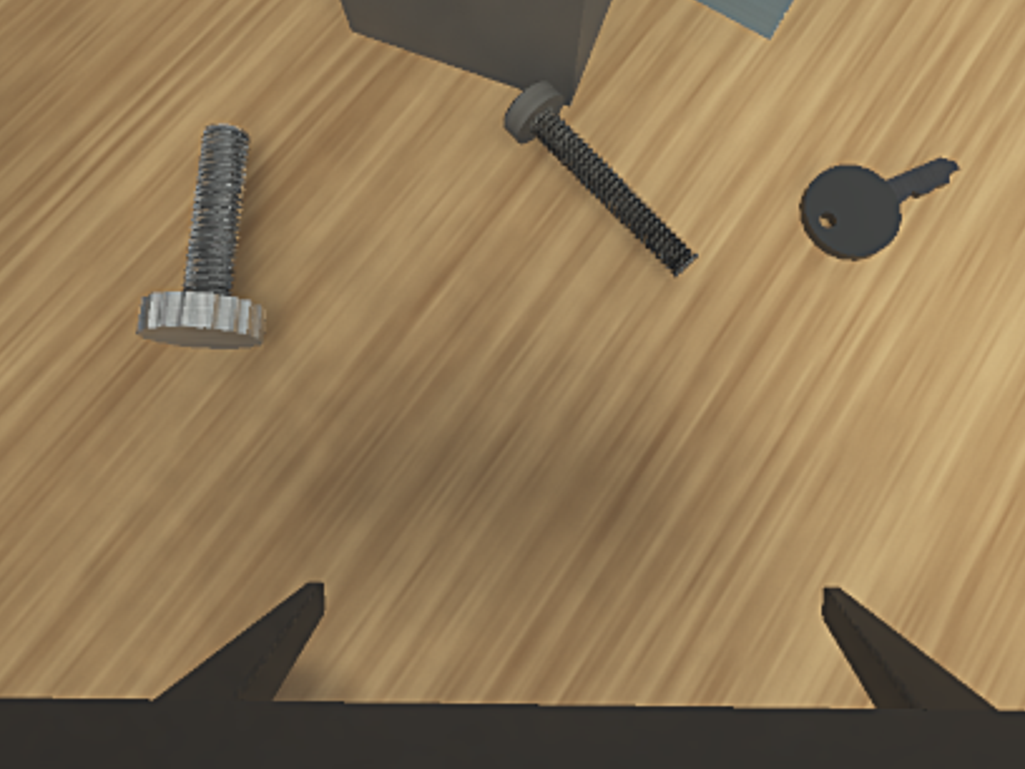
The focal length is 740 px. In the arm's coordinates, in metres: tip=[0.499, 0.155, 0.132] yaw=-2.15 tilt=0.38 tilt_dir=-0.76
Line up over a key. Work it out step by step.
Key: at (865, 207)
Spot straight below the gripper: (556, 570)
Error right in the image: about 0.074 m
Error up in the image: about 0.083 m
Image right, in the arm's axes = (cos(yaw), sin(yaw)) = (cos(-2.15), sin(-2.15)) = (-0.547, -0.837)
Image up, in the arm's axes = (-sin(yaw), cos(yaw)) = (0.837, -0.547)
Move = error right * image right + error up * image up = 0.074 * (-0.547, -0.837) + 0.083 * (0.837, -0.547) = (0.029, -0.107) m
Goal = tip + move = (0.499, 0.155) + (0.029, -0.107) = (0.528, 0.048) m
Distance to move = sqrt(0.029^2 + (-0.107)^2) = 0.111 m
Lined up before the move (within 0.02 m)? 0.111 >= 0.02, so no
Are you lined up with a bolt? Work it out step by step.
Bolt: at (594, 174)
Spot straight below the gripper: (556, 570)
Error right in the image: about 0.008 m
Error up in the image: about 0.086 m
Image right, in the arm's axes = (cos(yaw), sin(yaw)) = (cos(-2.15), sin(-2.15)) = (-0.547, -0.837)
Image up, in the arm's axes = (-sin(yaw), cos(yaw)) = (0.837, -0.547)
Move = error right * image right + error up * image up = 0.008 * (-0.547, -0.837) + 0.086 * (0.837, -0.547) = (0.068, -0.054) m
Goal = tip + move = (0.499, 0.155) + (0.068, -0.054) = (0.567, 0.101) m
Distance to move = sqrt(0.068^2 + (-0.054)^2) = 0.087 m
Lined up (within 0.02 m)? 0.087 >= 0.02, so no
